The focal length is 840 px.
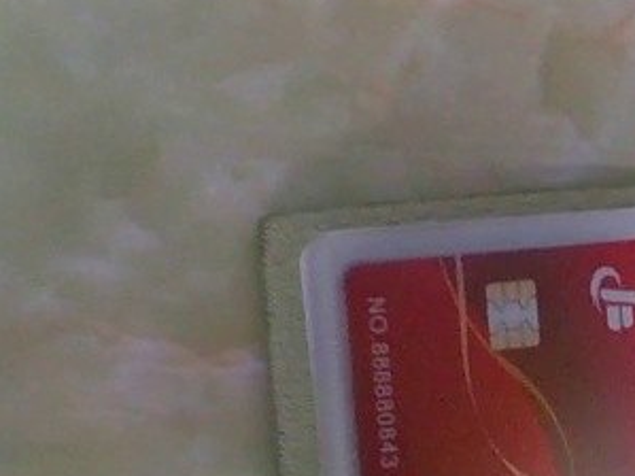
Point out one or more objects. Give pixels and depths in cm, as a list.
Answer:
- card holder (289, 415): 14.5 cm

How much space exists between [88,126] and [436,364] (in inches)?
2.77

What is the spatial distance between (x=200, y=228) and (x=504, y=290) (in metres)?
0.052

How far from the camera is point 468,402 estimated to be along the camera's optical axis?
13.4 centimetres

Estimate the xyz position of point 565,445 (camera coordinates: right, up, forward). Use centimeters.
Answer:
(4.1, -3.4, 13.4)

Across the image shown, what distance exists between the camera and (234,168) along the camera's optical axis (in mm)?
145

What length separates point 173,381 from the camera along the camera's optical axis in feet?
0.473

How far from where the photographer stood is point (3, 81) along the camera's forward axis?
14.4 centimetres

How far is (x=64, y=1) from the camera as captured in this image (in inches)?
5.69

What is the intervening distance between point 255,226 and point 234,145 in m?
0.014

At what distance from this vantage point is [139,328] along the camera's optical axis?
0.144 metres

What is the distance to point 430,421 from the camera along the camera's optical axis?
0.134m

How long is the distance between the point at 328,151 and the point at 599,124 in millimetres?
50

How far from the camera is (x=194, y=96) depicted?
0.145 m

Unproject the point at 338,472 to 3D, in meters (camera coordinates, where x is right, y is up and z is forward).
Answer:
(0.004, -0.039, 0.139)
